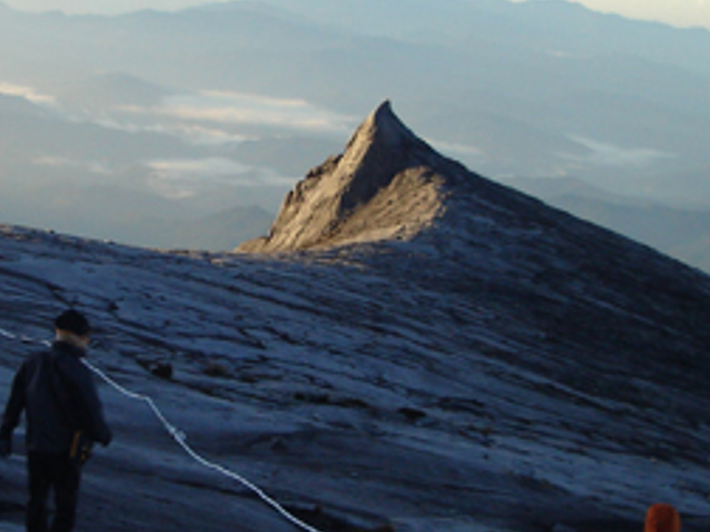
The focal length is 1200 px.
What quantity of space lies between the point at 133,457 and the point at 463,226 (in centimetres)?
3227

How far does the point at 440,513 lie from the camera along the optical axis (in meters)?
15.8

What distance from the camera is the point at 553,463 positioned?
20901 millimetres

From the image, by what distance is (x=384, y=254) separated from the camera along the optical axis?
4091 centimetres

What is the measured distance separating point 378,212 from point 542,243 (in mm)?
7387

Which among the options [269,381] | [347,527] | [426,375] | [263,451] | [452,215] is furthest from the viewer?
[452,215]

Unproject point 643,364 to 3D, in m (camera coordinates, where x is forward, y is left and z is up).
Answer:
(37.22, -8.52, -2.94)

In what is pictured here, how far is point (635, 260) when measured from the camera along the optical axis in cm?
4906

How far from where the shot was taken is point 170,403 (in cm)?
1873

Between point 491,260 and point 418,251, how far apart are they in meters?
2.90

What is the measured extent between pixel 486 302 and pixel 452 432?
16.8 metres

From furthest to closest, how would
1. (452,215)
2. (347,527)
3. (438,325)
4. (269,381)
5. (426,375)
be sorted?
(452,215) > (438,325) > (426,375) > (269,381) > (347,527)

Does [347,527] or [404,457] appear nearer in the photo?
[347,527]

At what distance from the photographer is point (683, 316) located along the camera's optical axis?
4378cm

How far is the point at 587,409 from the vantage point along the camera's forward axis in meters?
29.3

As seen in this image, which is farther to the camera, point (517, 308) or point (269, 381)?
point (517, 308)

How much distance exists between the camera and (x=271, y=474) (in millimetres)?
15903

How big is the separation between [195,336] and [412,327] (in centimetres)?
813

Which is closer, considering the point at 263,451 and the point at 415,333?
the point at 263,451

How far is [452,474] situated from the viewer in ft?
59.0

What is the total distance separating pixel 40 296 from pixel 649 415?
50.7 ft

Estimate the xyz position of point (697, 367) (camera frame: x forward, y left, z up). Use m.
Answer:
(38.90, -10.51, -3.15)

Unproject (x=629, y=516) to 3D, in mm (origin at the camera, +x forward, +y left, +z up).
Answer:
(17986, -3918, -3618)
